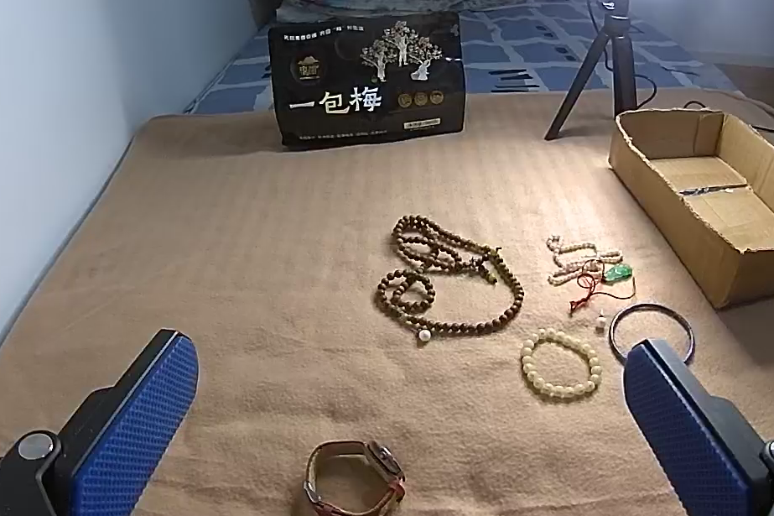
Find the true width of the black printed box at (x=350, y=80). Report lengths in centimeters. About 14.8 cm
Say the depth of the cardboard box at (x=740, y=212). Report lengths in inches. About 18.0 in
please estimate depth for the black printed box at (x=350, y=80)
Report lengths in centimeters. About 60.3 cm
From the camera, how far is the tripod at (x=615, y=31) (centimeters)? About 53.7 cm
